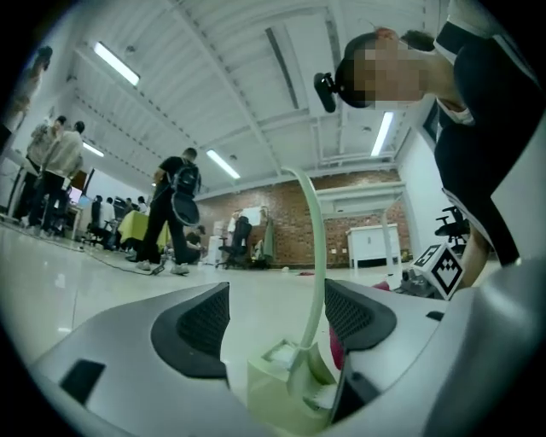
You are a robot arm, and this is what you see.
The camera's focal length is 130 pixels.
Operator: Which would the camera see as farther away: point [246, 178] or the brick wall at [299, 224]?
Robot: Point [246, 178] is farther.
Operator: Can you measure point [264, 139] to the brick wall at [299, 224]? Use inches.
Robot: It's about 88.3 inches.
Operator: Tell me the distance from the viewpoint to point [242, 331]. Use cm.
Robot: About 32.6 centimeters.
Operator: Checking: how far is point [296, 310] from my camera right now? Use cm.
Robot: About 52.0 centimeters from the camera.
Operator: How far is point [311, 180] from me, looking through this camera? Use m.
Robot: It's roughly 3.537 meters from the lens.
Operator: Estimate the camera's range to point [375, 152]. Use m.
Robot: The depth is 2.415 meters.
